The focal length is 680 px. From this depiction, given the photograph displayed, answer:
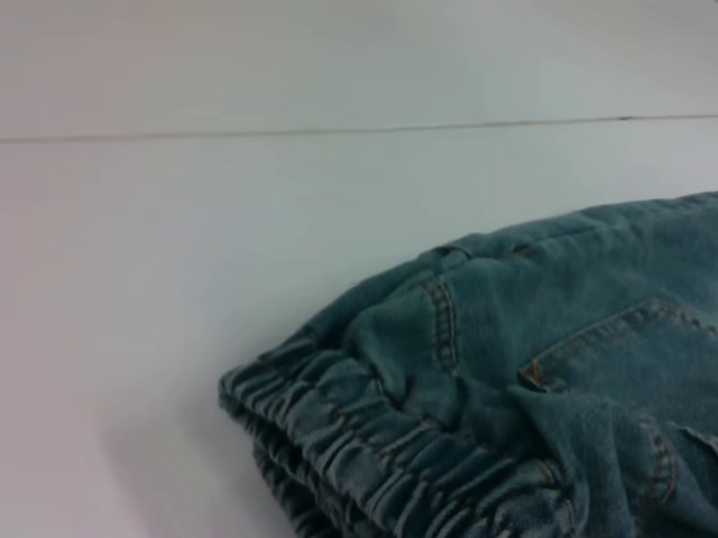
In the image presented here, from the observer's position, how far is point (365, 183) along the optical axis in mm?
385

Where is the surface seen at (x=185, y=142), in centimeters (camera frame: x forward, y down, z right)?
(37.3, -7.1, -9.0)

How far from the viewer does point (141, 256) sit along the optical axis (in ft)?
0.978

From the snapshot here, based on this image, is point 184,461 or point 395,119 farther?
point 395,119

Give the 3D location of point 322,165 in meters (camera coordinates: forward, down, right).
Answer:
(0.389, -0.061, -0.016)

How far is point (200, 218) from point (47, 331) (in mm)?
94

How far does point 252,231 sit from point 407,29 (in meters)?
0.332

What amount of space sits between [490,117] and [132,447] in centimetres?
35.7

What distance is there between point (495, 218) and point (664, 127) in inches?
9.87

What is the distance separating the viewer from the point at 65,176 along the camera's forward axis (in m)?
0.328

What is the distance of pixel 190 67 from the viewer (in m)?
0.439

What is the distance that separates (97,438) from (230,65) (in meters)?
0.297

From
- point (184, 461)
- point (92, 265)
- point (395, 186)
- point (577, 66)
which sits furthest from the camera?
point (577, 66)

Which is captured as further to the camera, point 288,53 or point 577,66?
point 577,66

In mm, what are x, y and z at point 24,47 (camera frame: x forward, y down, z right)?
(410, -134, -194)

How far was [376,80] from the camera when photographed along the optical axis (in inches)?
19.38

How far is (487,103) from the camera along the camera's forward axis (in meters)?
0.507

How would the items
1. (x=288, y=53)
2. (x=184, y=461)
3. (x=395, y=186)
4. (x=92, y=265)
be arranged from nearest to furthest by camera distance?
(x=184, y=461)
(x=92, y=265)
(x=395, y=186)
(x=288, y=53)

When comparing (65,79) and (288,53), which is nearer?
(65,79)

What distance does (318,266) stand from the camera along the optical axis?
320 millimetres

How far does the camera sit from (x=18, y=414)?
0.230 m

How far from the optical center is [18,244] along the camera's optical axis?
0.942 ft

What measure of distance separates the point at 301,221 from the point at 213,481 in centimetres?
15.2
